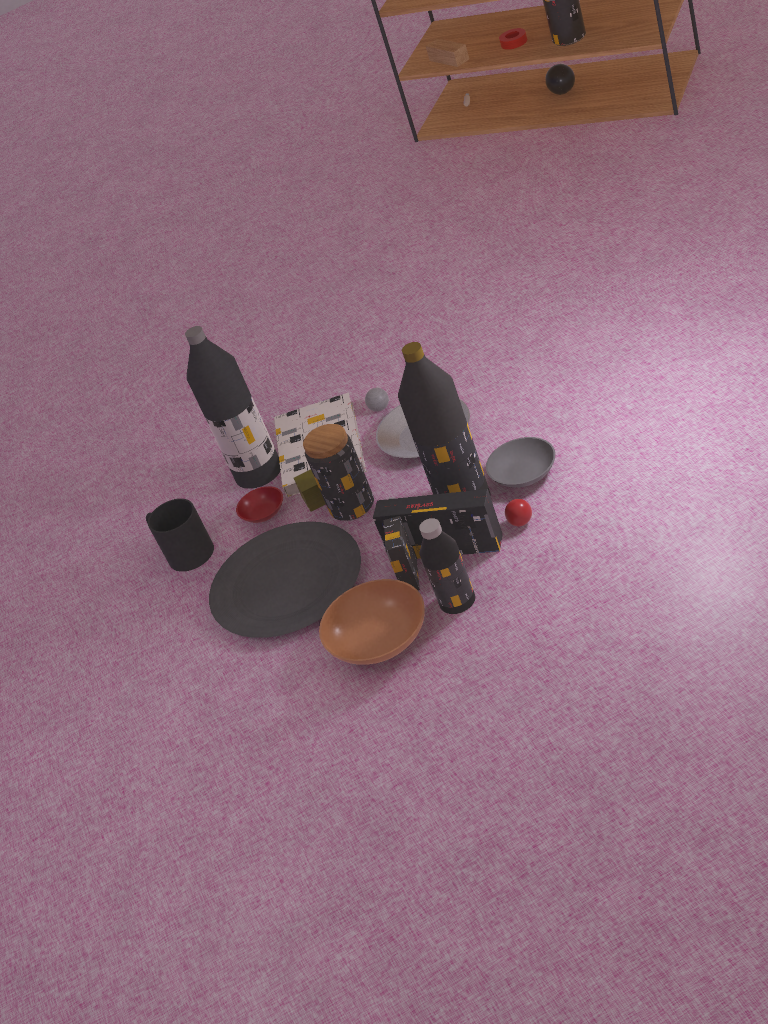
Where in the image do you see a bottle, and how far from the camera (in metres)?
(445, 569), 2.088 metres

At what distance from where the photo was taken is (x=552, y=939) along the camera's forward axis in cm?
170.1

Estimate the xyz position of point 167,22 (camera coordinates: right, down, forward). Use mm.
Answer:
(-659, -1490, 4381)

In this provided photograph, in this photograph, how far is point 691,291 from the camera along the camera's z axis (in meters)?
2.572

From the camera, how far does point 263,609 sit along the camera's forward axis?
2.275 meters

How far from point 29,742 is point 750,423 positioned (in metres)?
1.228

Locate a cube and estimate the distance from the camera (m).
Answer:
(309, 490), 2.402 m

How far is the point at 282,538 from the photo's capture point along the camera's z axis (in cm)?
238.1

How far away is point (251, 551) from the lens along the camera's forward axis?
2378 millimetres

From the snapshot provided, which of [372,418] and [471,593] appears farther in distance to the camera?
[372,418]

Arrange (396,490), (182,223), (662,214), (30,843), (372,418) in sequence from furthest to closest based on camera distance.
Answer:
(182,223) > (662,214) > (372,418) > (396,490) > (30,843)

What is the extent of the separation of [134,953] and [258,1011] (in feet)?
0.689

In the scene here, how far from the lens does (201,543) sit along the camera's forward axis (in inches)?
94.22

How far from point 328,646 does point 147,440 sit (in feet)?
2.558

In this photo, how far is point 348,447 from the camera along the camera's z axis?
230.3 cm

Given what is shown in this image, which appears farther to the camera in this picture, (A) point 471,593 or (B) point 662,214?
(B) point 662,214

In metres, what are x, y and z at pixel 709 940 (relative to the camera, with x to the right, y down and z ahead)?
(0.371, 0.489, 1.642)

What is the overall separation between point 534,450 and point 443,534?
1.133 feet

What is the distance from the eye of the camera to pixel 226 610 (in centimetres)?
228.8
